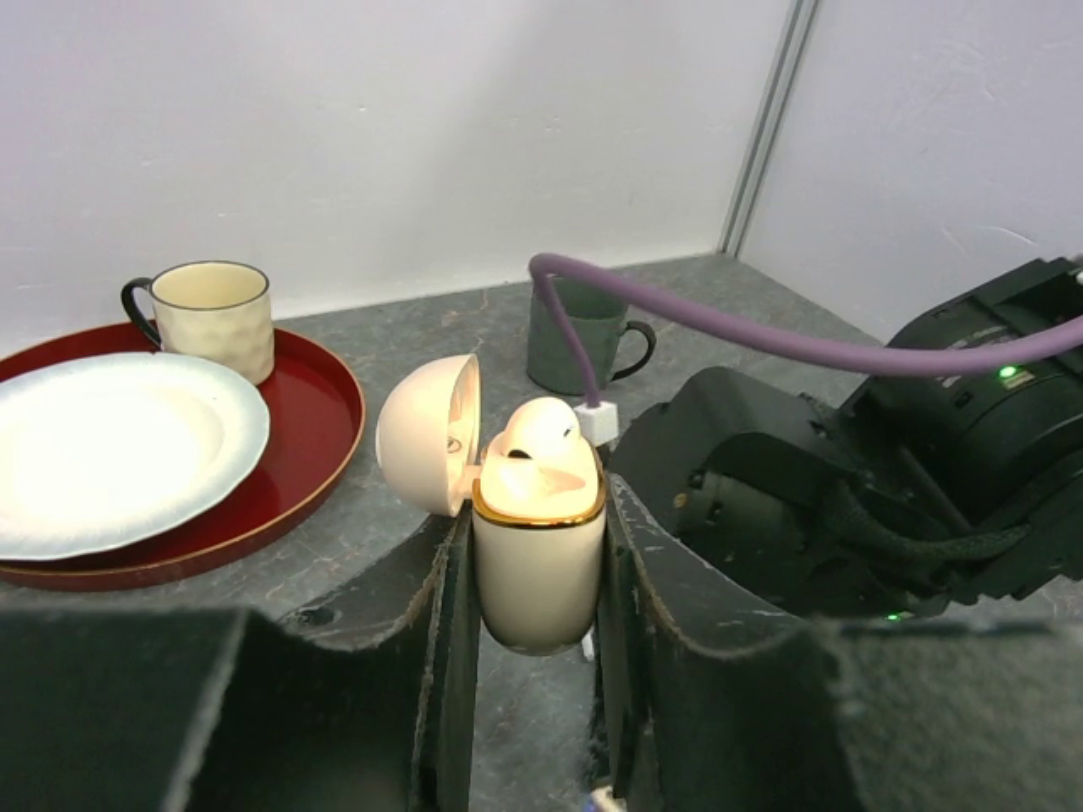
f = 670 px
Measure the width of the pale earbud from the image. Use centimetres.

1.4 cm

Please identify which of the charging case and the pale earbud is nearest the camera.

the charging case

